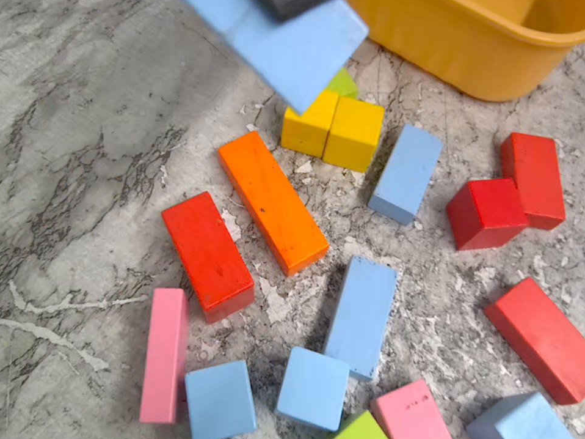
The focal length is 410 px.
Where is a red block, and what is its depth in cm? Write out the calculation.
Location: (543, 337)
Endpoints: (524, 362), (571, 323)
Size in the image = sqrt((571 - 524)^2 + (362 - 323)^2) = 61 px
Physical size: about 3.2 cm
Depth = focal length * physical size / size in the image = 410 * 3.2 / 61 = 21.5 cm
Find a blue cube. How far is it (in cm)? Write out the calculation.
Location: (222, 416)
Endpoints: (188, 408), (251, 397)
Size in the image = sqrt((251 - 188)^2 + (408 - 397)^2) = 64 px
Physical size: about 2.8 cm
Depth = focal length * physical size / size in the image = 410 * 2.8 / 64 = 17.9 cm
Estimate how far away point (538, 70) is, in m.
0.259
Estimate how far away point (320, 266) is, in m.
0.243
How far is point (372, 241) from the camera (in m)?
0.251
